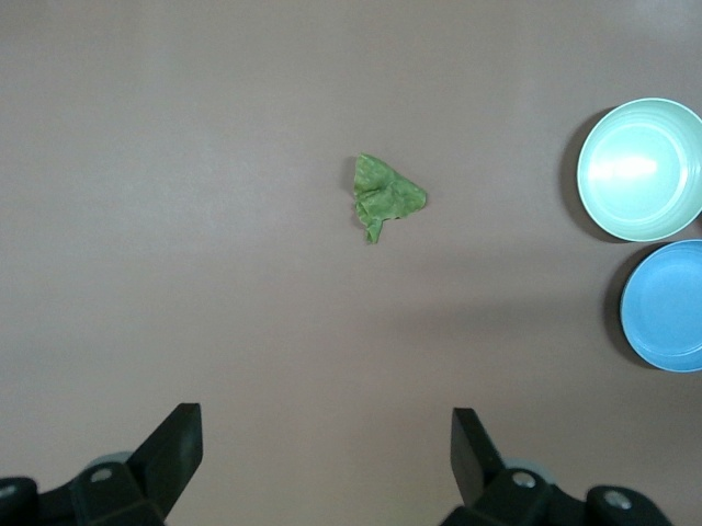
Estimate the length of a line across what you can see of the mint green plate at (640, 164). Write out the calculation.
Real size ~ 19.5 cm
Edge pixels: (639, 100), (639, 240)
Apparent size = 240 - 100 = 140 px
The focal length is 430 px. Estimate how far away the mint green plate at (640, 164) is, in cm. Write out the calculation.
Distance = focal length * real size / apparent size = 430 * 19.5 / 140 = 59.9 cm
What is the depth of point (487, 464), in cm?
11.4
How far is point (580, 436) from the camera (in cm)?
65.9
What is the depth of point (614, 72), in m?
0.601
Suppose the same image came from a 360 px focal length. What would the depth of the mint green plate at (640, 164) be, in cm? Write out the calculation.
Distance = focal length * real size / apparent size = 360 * 19.5 / 140 = 50.1 cm
